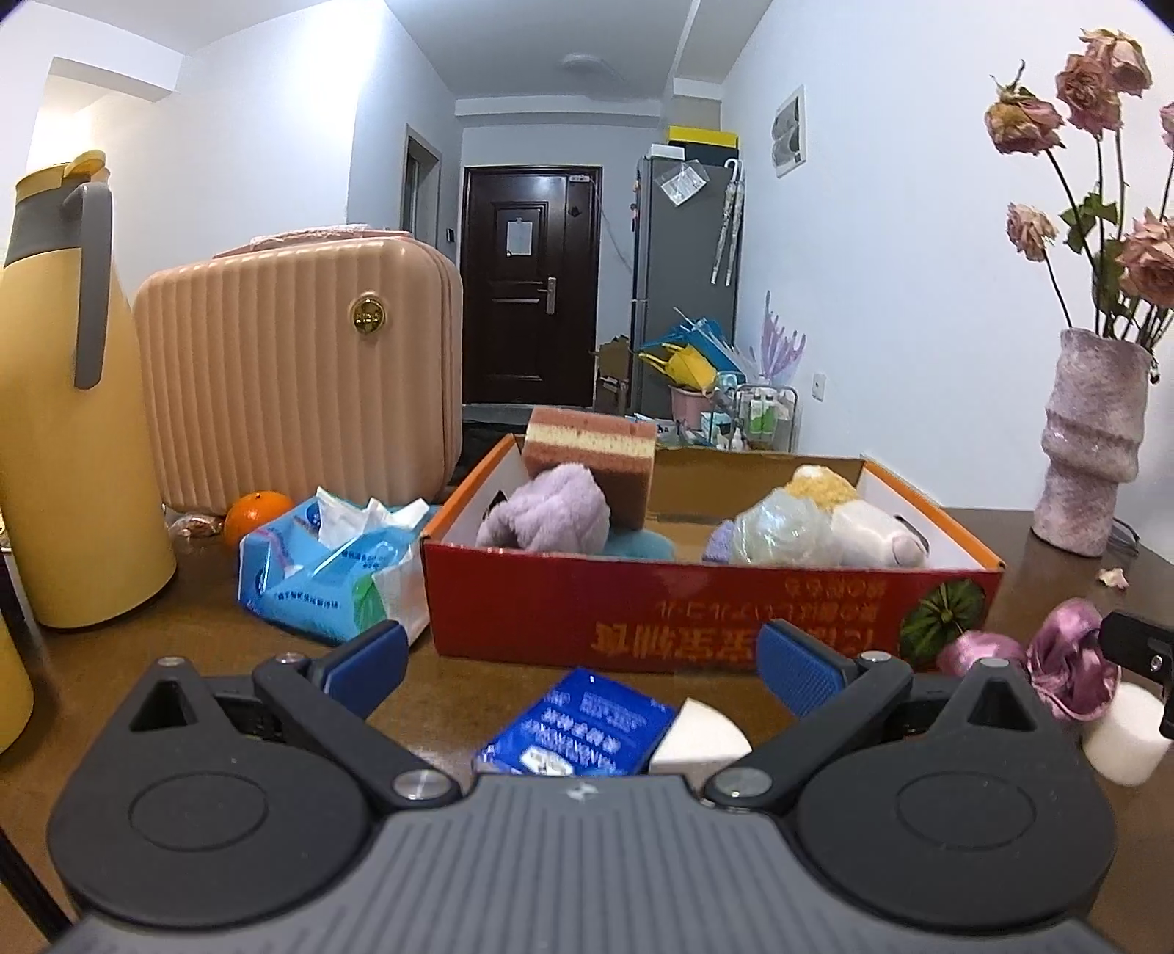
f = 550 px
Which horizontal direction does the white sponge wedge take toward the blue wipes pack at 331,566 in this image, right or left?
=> left
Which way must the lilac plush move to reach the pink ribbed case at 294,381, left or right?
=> left
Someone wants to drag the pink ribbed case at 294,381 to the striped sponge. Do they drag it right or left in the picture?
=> right
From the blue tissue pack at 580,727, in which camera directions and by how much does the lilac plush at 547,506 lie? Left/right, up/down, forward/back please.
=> left: 0.02 meters; up: 0.09 meters; forward: 0.06 meters
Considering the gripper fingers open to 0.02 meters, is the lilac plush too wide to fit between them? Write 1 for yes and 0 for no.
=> 1
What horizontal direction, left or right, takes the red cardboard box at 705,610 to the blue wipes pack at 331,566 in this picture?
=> left
